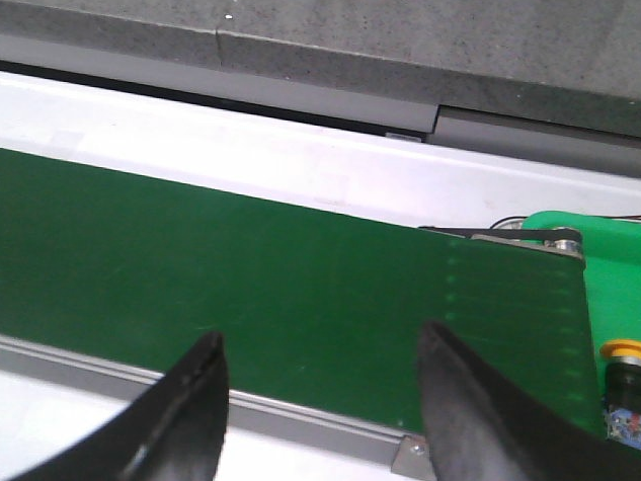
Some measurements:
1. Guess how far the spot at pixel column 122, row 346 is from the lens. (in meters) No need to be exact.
0.30
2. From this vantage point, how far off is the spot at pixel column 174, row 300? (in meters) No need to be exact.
0.32
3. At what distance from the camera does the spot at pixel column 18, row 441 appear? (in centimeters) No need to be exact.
34
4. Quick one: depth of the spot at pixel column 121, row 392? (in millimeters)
358
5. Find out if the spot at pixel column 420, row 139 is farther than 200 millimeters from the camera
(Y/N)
Y
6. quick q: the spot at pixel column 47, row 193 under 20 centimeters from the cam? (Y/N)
N
